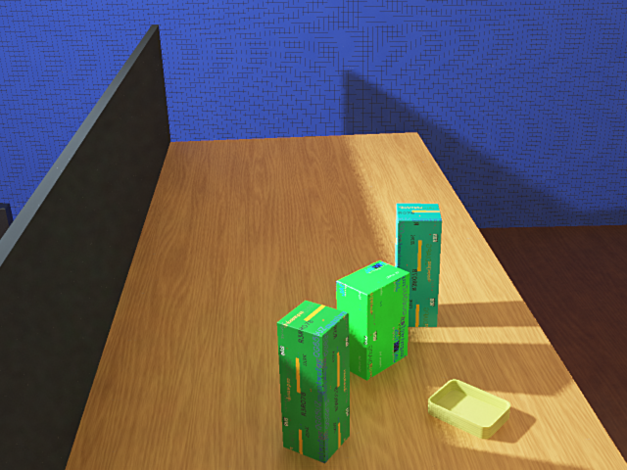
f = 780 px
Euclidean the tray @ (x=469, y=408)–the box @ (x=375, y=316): 19.4 cm
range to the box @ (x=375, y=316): 118.7 cm
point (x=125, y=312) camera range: 143.6 cm
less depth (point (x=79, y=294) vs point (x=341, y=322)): point (x=341, y=322)
